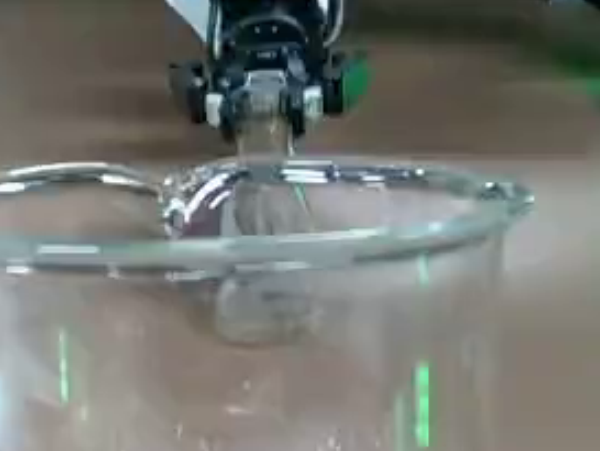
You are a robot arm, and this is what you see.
| depth at point (x=286, y=249) (cm) | 18 |
| depth order point (x=416, y=240) vs point (x=576, y=386) - farther | point (x=576, y=386) |
| point (x=570, y=423) depth from viewpoint (cm) | 50 |
| point (x=423, y=416) distance from viewpoint (cm) | 23 |
| point (x=78, y=9) distance to camera (cm) | 140 |
| camera-to-point (x=552, y=62) distance (cm) | 123 |
